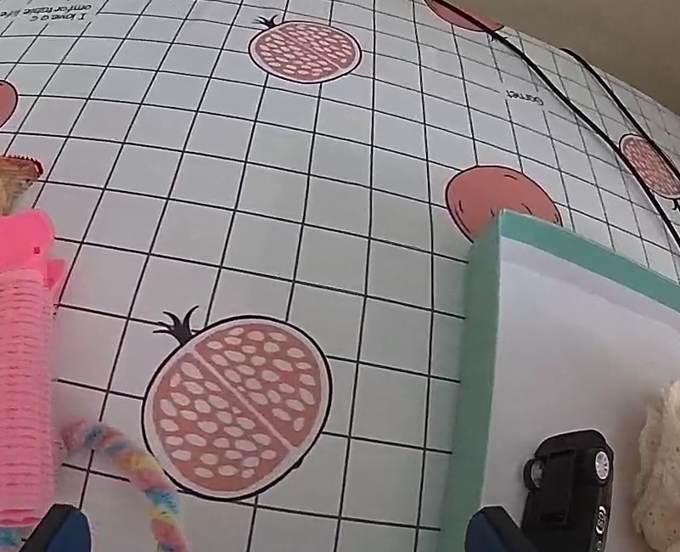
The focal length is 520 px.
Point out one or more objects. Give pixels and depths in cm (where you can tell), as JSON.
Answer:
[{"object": "pink roller", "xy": [16, 374], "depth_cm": 12.7}, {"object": "pastel braided ring", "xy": [142, 535]}]

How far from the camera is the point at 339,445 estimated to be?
0.575ft

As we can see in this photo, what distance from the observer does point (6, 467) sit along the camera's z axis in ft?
0.363

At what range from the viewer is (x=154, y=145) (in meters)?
0.225

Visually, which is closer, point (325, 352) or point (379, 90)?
point (325, 352)

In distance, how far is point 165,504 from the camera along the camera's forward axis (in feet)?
0.440

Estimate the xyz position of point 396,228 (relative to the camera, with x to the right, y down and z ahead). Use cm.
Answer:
(2.5, -2.2, 23.2)

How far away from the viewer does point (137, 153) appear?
221 millimetres

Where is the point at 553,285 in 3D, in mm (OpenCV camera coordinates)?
(101, 1, 233)

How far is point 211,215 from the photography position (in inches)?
8.35

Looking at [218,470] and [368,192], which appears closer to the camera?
[218,470]

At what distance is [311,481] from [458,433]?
0.057 metres

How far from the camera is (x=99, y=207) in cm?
20.2

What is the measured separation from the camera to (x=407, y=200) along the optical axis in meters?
0.242

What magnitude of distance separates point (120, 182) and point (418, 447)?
0.540ft

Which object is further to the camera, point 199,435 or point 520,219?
point 520,219

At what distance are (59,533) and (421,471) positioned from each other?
0.131 meters

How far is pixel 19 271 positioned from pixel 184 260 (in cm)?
6.6
